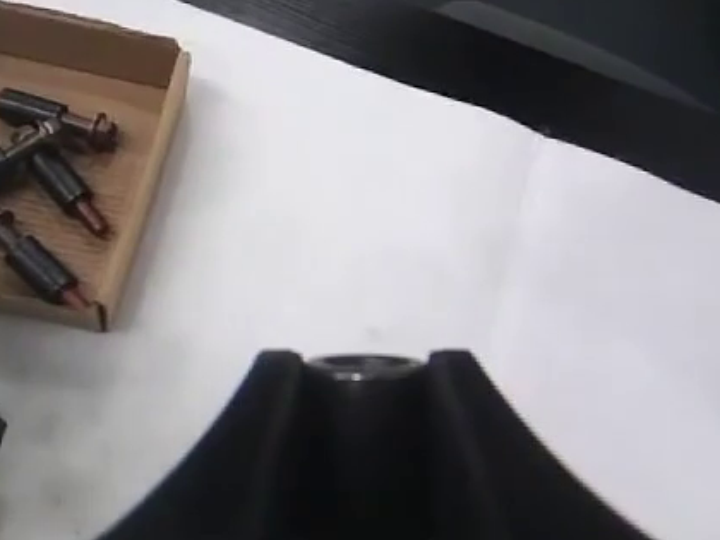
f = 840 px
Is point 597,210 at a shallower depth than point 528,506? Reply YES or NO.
NO

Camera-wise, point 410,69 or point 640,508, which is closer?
point 640,508

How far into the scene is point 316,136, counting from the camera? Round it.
49 cm

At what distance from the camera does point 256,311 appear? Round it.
45 cm

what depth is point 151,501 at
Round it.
8 cm

